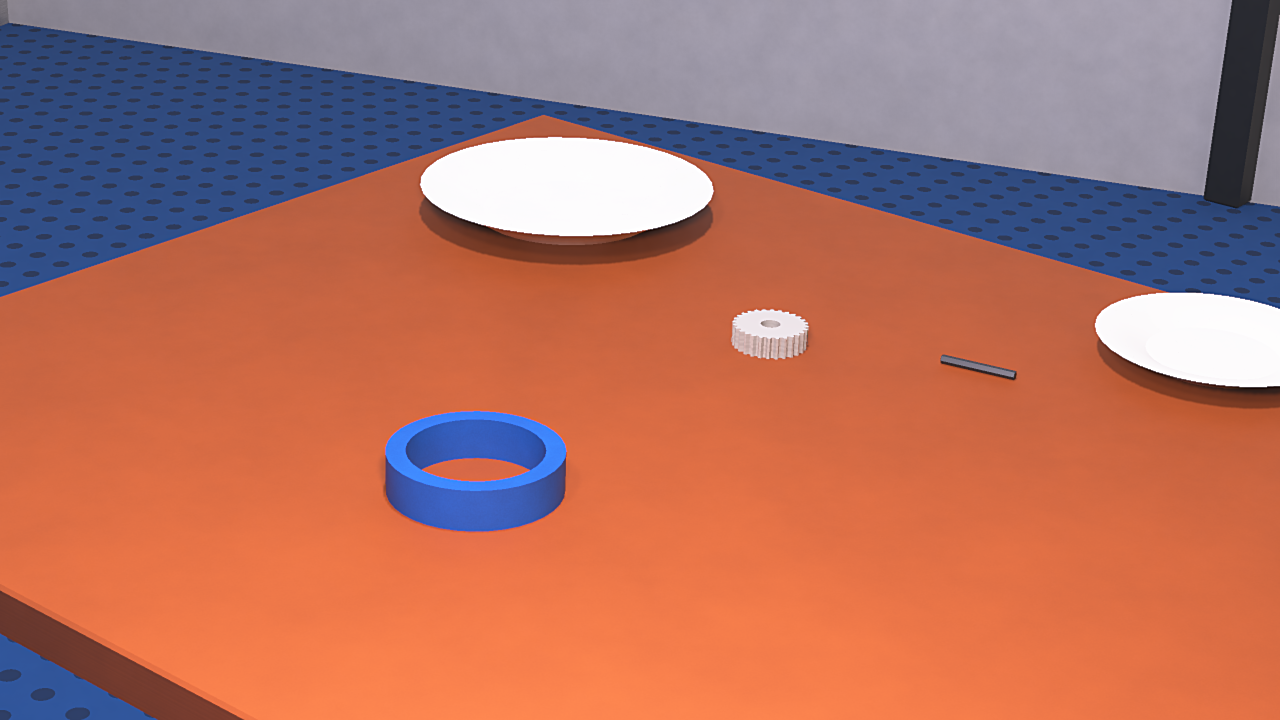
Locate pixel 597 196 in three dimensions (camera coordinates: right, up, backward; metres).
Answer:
(-0.031, 0.120, -1.660)

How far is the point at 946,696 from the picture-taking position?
1058 mm

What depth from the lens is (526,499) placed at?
119.3 cm

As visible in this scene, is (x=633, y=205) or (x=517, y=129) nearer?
(x=633, y=205)

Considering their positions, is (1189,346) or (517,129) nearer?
(1189,346)

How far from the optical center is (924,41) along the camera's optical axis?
12.494 feet

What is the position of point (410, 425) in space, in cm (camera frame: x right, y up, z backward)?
(-12.7, -3.6, -124.9)

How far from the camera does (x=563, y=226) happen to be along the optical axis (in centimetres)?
160.0

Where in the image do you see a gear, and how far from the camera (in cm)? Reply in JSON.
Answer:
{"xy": [769, 334], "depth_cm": 141.0}

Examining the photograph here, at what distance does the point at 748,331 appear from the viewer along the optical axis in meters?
1.413

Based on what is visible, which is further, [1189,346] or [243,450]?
[1189,346]

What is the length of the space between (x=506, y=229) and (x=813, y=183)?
2.232 metres

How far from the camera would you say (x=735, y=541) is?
119.0cm

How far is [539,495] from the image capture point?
1199 millimetres

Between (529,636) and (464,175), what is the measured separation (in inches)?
24.86

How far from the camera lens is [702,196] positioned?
1.617 meters

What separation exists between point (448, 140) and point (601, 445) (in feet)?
8.612

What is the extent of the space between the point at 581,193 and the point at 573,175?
0.110 feet
